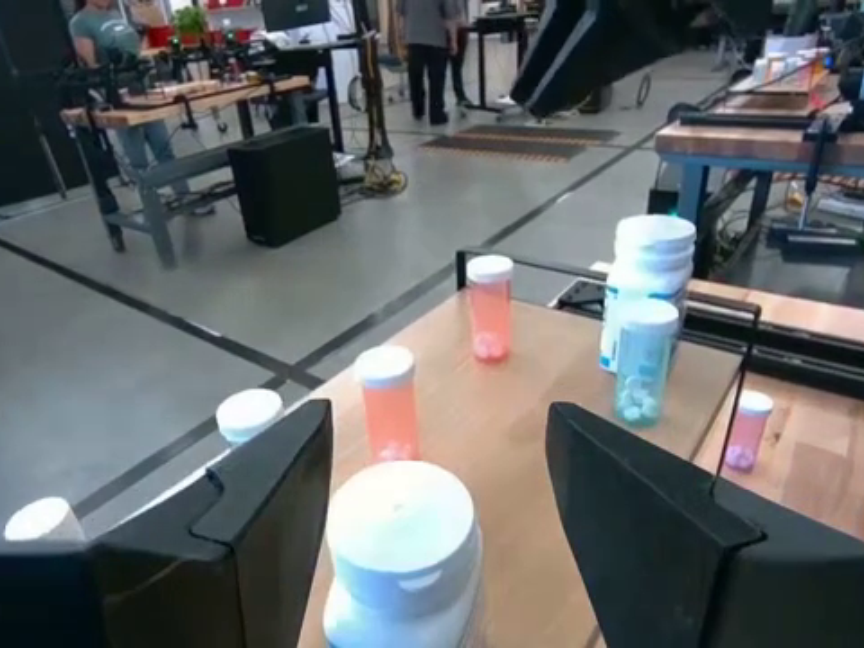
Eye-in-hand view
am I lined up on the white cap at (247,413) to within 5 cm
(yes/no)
No
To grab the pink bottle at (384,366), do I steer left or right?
left
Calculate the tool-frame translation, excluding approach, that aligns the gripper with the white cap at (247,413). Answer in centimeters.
left 7.0 / down 5.5
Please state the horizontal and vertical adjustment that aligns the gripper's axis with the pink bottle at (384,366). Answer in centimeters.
left 1.6 / down 4.5
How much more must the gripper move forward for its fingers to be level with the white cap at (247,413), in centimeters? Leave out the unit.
10.9
